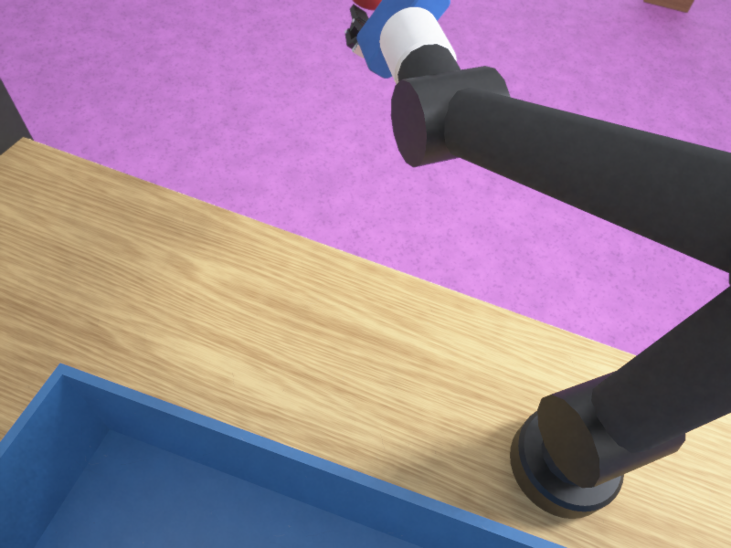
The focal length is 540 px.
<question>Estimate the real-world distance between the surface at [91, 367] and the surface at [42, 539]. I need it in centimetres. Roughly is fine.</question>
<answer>16 centimeters</answer>
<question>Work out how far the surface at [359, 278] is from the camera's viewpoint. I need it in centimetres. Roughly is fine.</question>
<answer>63 centimeters</answer>
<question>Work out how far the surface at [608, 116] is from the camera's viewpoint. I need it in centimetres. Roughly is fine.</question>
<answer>196 centimeters</answer>
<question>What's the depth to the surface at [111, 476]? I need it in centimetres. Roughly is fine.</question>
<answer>48 centimeters</answer>
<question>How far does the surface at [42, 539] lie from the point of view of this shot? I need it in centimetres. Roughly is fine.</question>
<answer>45 centimeters</answer>
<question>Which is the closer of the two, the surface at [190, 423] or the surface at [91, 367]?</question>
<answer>the surface at [190, 423]</answer>
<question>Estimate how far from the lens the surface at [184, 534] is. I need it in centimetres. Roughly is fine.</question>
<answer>46 centimeters</answer>
